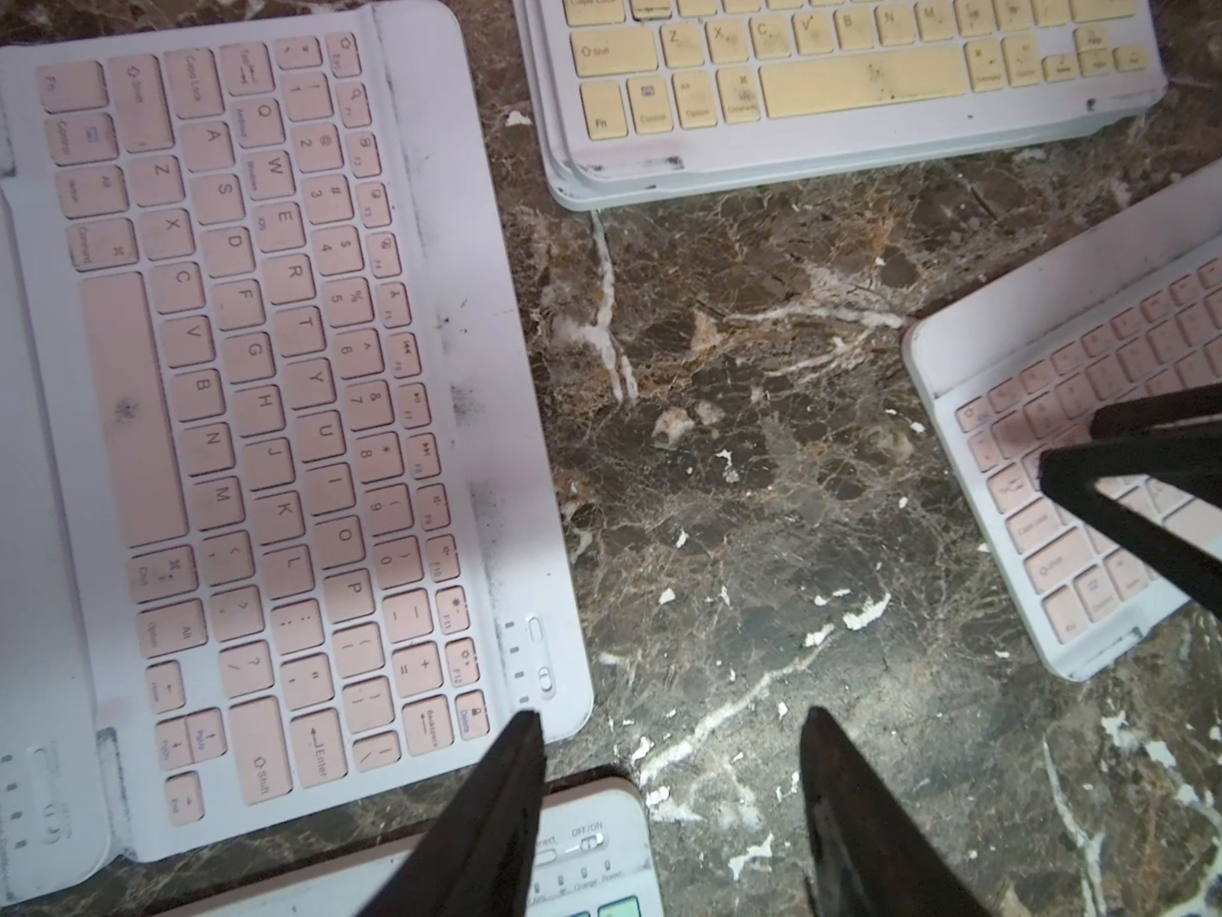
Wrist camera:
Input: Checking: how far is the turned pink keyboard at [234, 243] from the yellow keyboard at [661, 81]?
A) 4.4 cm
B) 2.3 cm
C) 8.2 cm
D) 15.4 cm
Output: D
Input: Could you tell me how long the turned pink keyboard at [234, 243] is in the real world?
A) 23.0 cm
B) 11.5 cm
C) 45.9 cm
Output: A
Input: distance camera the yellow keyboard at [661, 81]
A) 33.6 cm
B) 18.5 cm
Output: B
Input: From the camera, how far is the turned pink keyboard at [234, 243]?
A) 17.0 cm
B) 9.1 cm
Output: A
